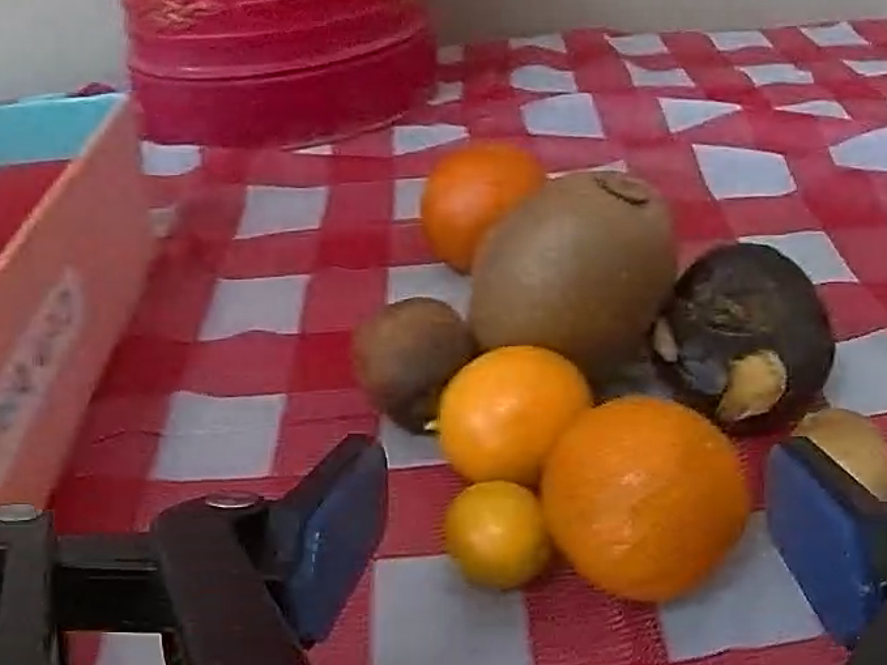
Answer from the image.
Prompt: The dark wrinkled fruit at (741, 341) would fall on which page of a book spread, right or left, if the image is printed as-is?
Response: right

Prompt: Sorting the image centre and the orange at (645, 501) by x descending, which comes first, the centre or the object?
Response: the object

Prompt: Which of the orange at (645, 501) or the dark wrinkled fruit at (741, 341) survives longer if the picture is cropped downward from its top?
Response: the orange

